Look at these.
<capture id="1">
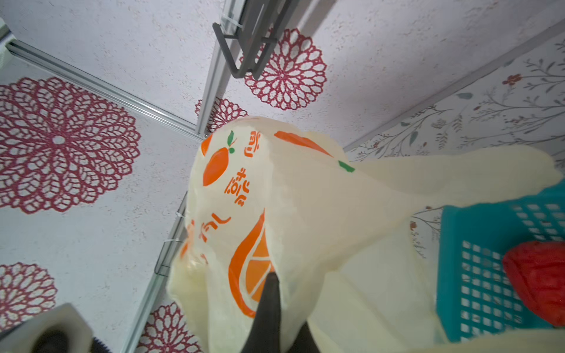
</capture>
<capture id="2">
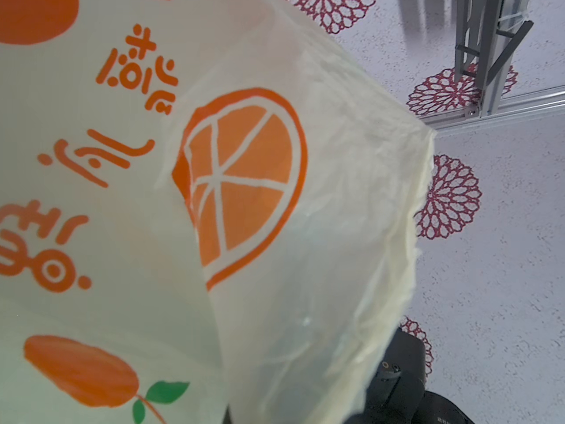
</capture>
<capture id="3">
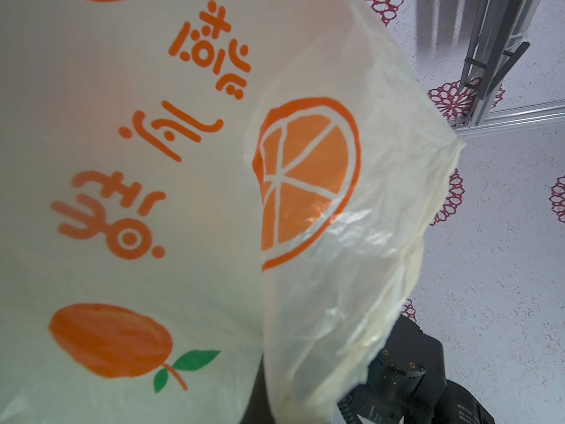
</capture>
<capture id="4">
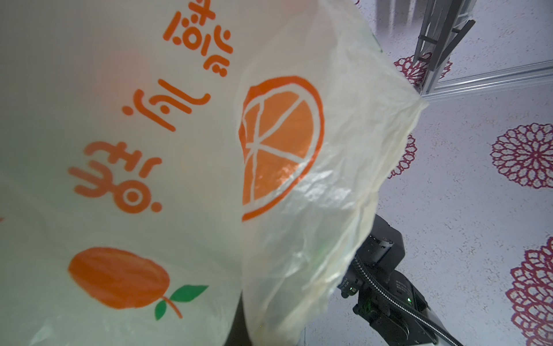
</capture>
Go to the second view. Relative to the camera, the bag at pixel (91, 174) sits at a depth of 12.3 centimetres.
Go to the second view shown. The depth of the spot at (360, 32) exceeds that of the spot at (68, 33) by 41.3 centimetres.
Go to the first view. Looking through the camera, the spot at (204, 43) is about 44.4 centimetres away.
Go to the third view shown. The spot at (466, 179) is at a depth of 68.3 centimetres.
